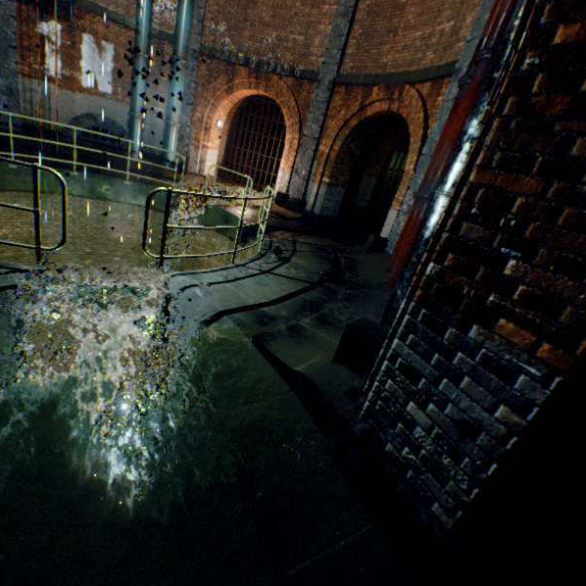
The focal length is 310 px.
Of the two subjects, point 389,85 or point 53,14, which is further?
point 53,14

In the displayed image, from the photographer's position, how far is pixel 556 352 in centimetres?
140

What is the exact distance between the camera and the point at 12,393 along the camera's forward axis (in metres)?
2.44

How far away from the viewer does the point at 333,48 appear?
403 inches

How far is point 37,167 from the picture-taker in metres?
3.40

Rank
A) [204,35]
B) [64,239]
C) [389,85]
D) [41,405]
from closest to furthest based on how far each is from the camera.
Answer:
[41,405]
[64,239]
[389,85]
[204,35]

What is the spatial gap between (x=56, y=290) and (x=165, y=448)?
268 centimetres

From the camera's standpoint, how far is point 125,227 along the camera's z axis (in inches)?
428

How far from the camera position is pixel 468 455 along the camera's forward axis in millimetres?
1714

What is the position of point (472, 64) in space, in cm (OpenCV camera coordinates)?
(315, -402, 549)

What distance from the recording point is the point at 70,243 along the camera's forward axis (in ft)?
33.7

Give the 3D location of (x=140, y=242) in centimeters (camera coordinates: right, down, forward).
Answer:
(-555, -184, 1125)

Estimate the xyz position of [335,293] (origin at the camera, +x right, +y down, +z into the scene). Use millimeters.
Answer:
(778, 3, 5787)

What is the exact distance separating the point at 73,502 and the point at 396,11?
12.5m

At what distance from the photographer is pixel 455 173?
137 inches

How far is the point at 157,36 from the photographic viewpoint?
11.1 metres

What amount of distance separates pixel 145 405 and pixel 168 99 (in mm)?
13264

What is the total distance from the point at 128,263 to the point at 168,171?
4.12 m

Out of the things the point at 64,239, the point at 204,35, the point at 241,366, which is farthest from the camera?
the point at 204,35

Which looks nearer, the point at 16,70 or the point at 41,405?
the point at 41,405

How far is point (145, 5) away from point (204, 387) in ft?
44.5

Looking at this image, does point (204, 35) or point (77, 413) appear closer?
point (77, 413)

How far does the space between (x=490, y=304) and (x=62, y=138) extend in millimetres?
14663
